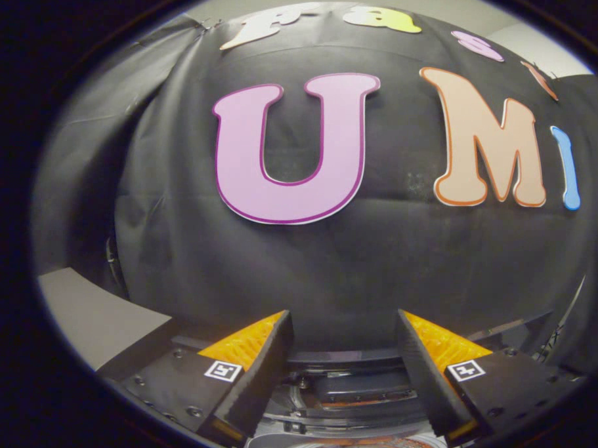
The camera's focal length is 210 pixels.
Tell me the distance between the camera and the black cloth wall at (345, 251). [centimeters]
33.1cm
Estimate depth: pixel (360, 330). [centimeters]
34.4cm
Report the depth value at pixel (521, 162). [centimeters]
22.1cm
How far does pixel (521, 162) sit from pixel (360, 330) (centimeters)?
49.5cm
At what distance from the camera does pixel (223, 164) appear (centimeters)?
37.2cm
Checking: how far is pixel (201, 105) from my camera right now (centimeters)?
37.1cm
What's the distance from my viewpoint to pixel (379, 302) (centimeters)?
33.0cm
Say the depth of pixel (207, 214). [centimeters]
39.8cm
